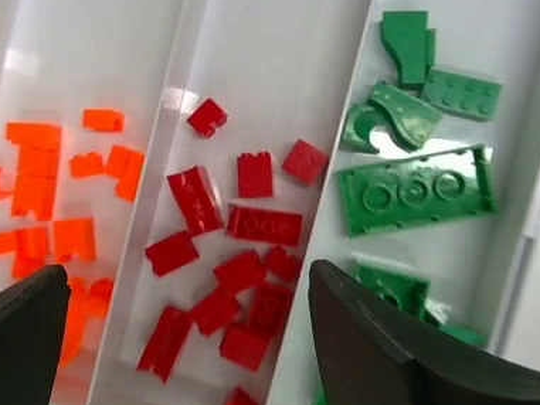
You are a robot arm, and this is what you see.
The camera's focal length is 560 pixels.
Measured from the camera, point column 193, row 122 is 27 cm away.
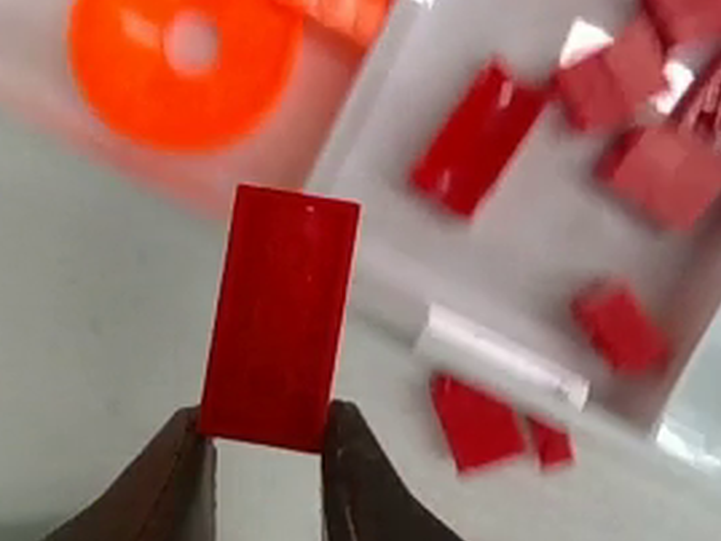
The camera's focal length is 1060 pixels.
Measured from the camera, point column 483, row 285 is 23 cm away.
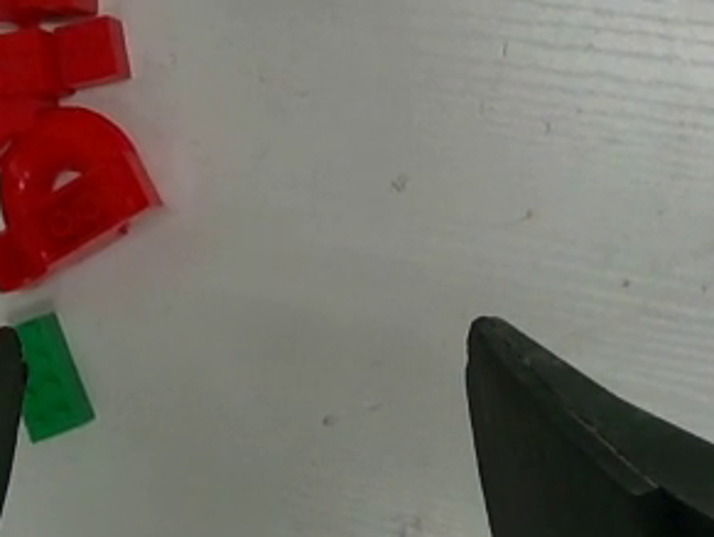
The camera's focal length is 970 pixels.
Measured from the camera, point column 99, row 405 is 26 cm away.
